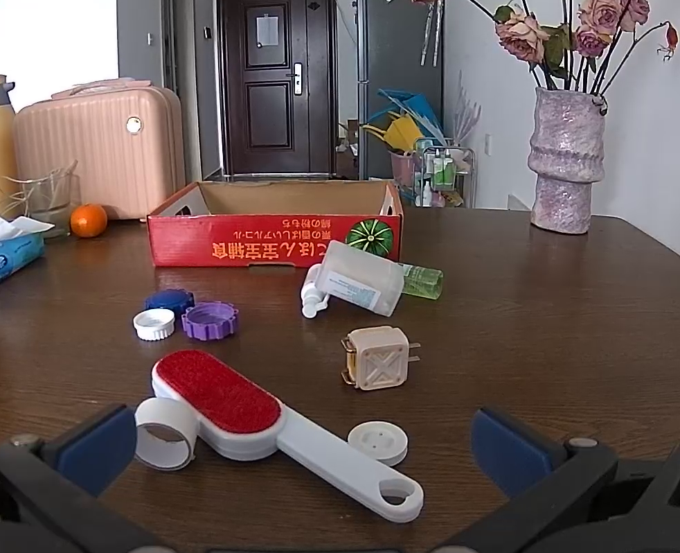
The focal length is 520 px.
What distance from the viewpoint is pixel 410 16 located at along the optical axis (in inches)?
119.07

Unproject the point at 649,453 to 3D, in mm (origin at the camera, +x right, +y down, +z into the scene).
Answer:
(233, 129, 318)

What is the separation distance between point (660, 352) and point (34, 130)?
995 millimetres

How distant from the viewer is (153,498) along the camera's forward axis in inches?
11.31

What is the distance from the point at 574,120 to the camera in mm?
745

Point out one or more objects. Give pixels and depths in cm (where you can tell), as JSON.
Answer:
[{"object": "round white cap", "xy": [377, 442], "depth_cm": 33.4}, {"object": "clear bottle", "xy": [358, 285]}, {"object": "brown table", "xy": [582, 314], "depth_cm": 53.4}, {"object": "beige plug", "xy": [377, 358], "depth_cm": 39.8}, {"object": "white tape roll", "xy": [165, 432]}, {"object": "open red cardboard box", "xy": [277, 241], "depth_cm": 64.3}]

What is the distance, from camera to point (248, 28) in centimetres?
465.7

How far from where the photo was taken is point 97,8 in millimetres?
2584

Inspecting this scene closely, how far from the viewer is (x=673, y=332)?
1.608 ft

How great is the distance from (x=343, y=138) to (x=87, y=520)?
509.8 cm

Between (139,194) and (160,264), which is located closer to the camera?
(160,264)

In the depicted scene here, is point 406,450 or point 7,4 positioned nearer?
point 406,450

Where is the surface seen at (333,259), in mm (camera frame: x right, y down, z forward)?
(-7, -17, 525)

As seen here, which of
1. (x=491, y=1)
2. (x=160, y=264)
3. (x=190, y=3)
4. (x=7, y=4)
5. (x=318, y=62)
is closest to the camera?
(x=160, y=264)

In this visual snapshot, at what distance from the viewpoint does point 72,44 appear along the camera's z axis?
2658mm

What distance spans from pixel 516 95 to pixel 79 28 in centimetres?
256.7

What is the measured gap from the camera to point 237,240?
64.3 cm

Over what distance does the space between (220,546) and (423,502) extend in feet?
0.384
